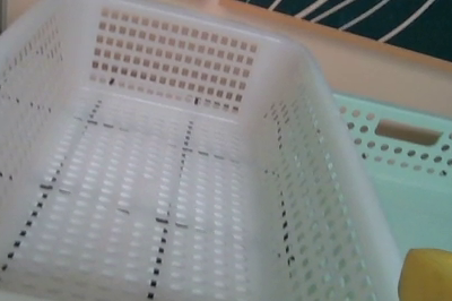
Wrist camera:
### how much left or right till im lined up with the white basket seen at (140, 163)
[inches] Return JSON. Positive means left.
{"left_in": 1.4}

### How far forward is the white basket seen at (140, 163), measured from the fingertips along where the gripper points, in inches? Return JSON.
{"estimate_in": 10.6}

